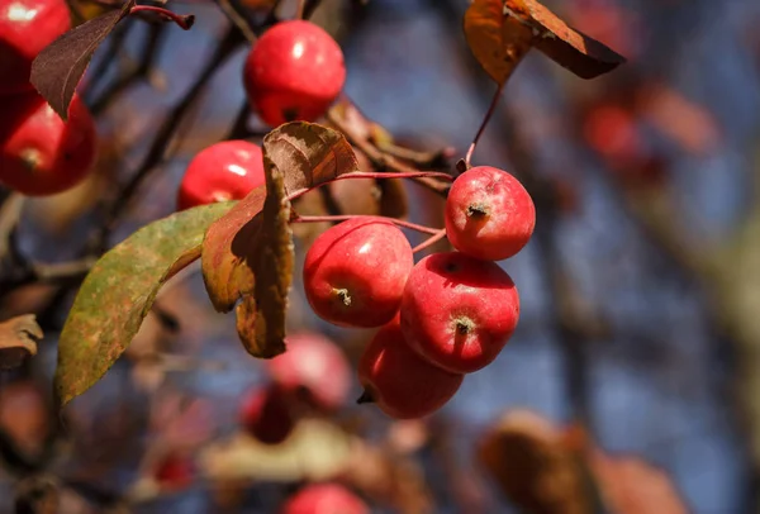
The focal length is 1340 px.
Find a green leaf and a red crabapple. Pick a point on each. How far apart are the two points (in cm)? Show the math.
Green leaf: pixel (126, 296), depth ≈ 31.5 cm
Red crabapple: pixel (459, 310), depth ≈ 30.3 cm
Gap in the image plane ≈ 7.8 cm
Depth gap = 31.5 - 30.3 = 1.2 cm
Distance = √(gap in the image plane² + depth gap²) = √(7.8² + 1.2²) = 7.9 cm
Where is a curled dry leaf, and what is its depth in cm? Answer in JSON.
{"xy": [270, 233], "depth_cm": 28.1}
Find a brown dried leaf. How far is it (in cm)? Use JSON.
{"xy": [269, 274], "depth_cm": 28.3}
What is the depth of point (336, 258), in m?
0.309
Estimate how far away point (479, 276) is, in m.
0.307
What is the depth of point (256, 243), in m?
0.287
